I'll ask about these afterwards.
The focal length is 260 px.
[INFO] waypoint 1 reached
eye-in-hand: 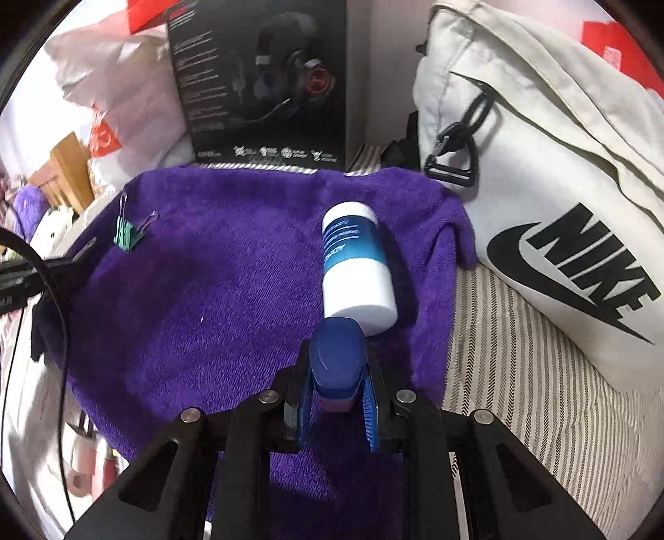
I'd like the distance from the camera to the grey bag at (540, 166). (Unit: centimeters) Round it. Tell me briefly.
9 cm or so.
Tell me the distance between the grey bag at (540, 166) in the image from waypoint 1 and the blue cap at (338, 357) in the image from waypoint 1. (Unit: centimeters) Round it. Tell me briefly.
Estimated: 14 cm.
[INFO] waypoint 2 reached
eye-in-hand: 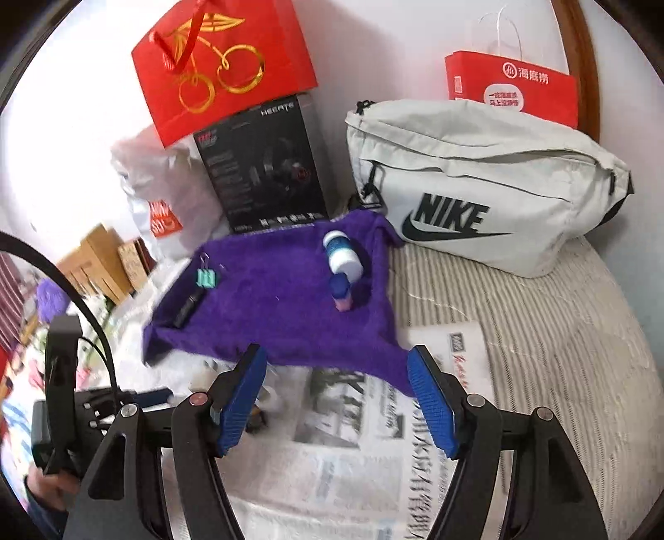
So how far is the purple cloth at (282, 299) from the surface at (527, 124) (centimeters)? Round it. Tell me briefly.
Just about 39 cm.
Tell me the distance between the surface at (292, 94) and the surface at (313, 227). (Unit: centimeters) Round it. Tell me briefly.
Estimated: 21 cm.
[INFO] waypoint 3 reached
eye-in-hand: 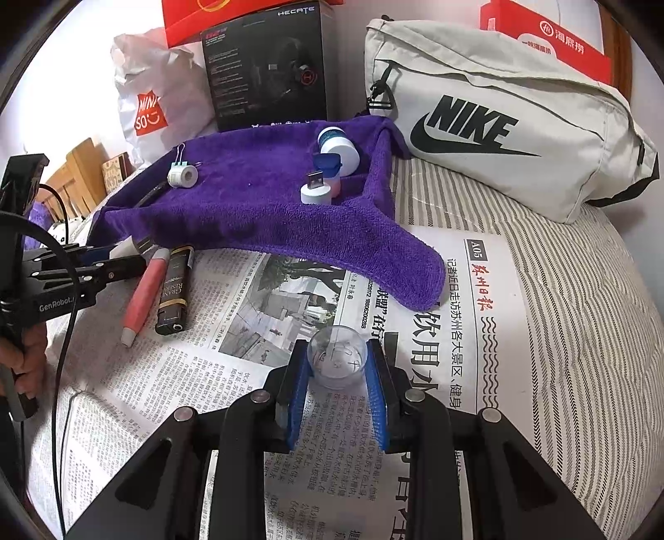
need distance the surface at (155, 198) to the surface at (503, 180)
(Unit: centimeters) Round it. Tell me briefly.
Somewhere around 41 cm.
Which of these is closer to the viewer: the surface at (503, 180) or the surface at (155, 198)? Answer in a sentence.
The surface at (503, 180) is nearer.
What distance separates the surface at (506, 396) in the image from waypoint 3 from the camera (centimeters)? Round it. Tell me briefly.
10 cm, roughly.
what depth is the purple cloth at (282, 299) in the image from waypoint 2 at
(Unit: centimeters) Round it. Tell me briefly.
Maybe 32 cm.
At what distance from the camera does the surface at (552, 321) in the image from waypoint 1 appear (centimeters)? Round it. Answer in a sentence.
That's 13 cm.
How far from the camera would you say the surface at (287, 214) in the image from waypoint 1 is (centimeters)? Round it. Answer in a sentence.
I'd say 19 cm.
